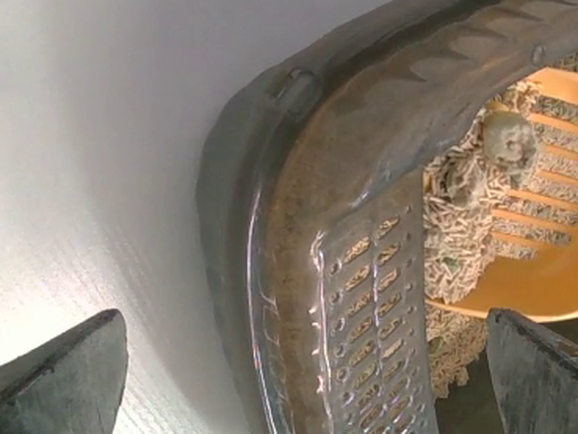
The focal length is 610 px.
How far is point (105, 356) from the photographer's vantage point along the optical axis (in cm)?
13.5

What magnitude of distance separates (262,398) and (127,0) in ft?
0.434

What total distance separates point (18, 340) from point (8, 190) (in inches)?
2.01

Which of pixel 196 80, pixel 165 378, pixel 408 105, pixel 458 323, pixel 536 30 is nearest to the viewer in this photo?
pixel 408 105

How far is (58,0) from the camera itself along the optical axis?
182 millimetres

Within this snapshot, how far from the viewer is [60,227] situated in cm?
20.1

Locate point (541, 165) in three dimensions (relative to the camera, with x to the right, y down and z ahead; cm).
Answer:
(10.1, -2.1, 24.0)

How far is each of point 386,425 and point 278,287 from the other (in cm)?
8.5

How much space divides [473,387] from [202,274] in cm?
21.2

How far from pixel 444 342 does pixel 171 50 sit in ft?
0.734

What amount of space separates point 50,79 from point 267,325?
0.321 ft

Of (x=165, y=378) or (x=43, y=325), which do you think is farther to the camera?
(x=165, y=378)

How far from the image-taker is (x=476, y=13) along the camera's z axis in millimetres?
196

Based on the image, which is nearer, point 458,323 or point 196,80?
point 196,80

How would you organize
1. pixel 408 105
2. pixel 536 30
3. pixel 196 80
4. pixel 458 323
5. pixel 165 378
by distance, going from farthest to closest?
pixel 458 323 → pixel 165 378 → pixel 196 80 → pixel 536 30 → pixel 408 105

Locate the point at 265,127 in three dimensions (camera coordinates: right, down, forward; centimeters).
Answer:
(-0.6, -2.5, 17.1)

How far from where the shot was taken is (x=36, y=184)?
0.192 meters

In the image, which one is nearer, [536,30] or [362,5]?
[536,30]

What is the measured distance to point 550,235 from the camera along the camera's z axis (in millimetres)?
256

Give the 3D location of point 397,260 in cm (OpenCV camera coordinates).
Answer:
(3.6, 1.5, 20.0)

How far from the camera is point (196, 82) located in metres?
0.216

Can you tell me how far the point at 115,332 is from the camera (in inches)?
5.57

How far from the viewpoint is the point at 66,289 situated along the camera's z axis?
20.8 centimetres
